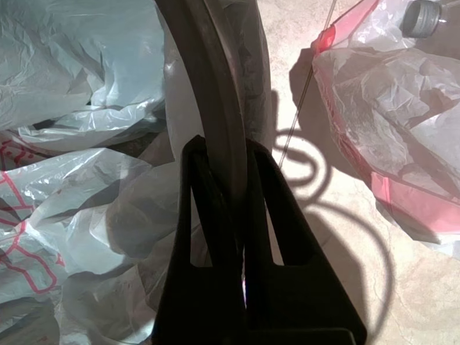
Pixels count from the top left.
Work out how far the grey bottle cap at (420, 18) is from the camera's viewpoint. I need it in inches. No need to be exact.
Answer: Roughly 11 inches from the viewpoint.
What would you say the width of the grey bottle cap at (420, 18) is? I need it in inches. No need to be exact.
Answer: That'd be about 1 inch.
